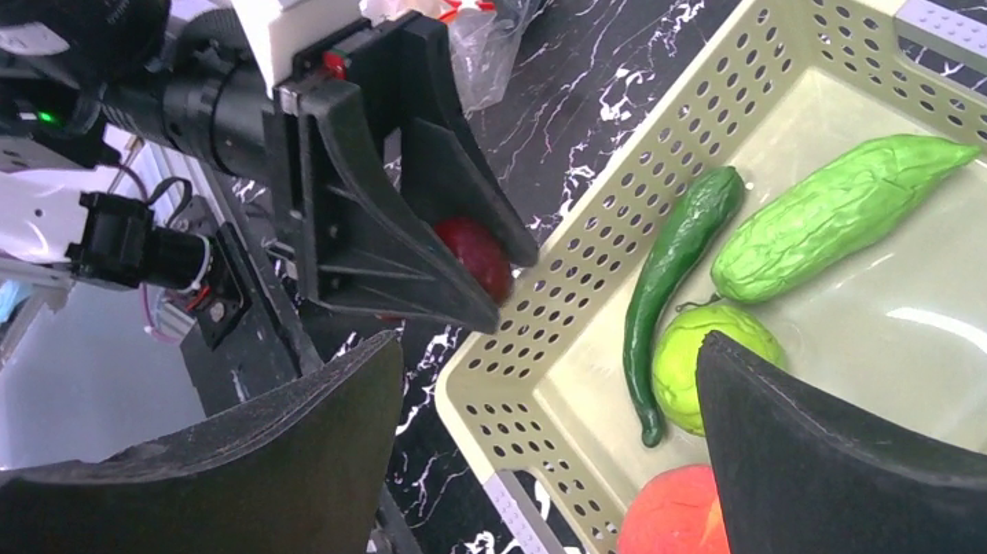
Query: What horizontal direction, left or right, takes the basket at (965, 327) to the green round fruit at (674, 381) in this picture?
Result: left
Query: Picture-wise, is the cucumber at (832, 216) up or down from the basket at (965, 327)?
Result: up
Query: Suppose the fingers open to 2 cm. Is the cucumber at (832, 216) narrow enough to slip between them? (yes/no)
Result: No.
